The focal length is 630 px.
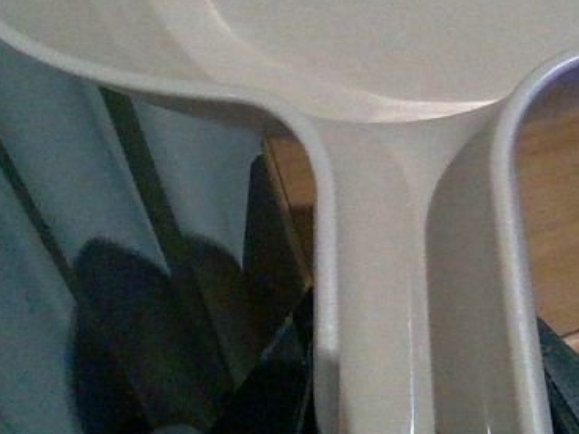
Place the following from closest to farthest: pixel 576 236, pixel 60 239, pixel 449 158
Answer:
pixel 449 158 < pixel 576 236 < pixel 60 239

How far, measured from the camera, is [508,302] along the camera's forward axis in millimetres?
75

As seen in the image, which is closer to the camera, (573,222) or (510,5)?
(510,5)

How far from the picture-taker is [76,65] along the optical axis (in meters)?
0.10

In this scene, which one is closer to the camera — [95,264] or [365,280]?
[365,280]

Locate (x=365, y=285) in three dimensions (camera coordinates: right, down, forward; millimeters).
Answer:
(11, 9, 87)

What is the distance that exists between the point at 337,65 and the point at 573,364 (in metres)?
0.11

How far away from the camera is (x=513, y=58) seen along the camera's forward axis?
0.502 feet

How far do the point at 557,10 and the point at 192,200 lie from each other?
60.3 cm

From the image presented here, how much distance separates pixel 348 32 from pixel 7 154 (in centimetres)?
64.9

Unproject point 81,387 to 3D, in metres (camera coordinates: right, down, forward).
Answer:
(-0.287, 0.236, 0.920)

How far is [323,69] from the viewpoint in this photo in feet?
0.56

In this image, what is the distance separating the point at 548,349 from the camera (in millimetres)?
78

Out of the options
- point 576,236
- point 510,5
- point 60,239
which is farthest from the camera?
point 60,239

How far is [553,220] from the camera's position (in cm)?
52.9

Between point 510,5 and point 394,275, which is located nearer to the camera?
point 394,275

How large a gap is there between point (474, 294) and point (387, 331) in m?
0.01

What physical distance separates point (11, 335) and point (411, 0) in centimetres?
77.7

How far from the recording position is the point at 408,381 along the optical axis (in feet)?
0.28

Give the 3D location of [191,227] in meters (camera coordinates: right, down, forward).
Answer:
(-0.112, 0.011, 0.744)

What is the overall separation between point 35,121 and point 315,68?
55.0 centimetres

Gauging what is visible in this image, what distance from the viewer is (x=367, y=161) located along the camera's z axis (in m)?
0.10

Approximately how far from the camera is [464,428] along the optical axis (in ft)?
0.26
